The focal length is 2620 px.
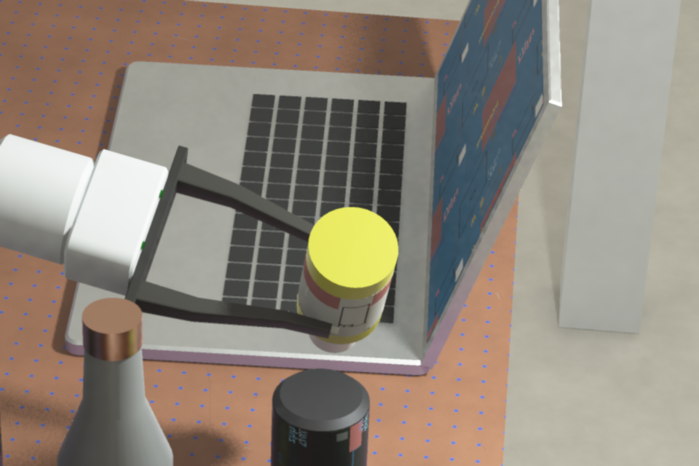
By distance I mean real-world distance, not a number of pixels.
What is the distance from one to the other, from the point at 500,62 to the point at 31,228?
385mm

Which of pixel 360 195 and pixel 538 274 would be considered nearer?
pixel 360 195

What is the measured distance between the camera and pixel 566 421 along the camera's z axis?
2.887 m

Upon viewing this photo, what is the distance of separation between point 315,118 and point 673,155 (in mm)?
1534

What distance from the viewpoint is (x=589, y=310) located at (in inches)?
118.31

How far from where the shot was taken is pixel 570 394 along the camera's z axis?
2.927 m

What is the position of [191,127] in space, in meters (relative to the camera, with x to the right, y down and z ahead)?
(-0.111, -0.074, 1.850)

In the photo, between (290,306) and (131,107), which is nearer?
(290,306)

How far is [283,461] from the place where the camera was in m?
1.418

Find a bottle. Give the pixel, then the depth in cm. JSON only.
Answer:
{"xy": [347, 275], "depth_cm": 141.4}

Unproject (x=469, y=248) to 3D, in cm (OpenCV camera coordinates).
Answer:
(7.4, 1.0, 160.7)

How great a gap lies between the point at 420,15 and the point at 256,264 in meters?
1.915

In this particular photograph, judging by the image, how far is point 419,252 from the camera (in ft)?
5.695

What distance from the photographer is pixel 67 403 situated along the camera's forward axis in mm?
1612

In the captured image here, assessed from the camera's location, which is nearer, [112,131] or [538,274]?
[112,131]

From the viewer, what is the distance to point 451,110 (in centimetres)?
181.0

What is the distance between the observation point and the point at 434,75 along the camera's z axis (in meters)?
1.942

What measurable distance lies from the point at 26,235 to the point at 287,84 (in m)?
0.483
